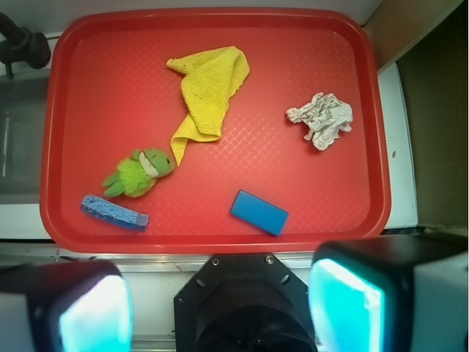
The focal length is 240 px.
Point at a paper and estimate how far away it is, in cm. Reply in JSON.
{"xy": [321, 119], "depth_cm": 27.0}
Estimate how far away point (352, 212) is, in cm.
28.7
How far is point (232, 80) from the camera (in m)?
0.29
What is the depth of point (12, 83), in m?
0.30
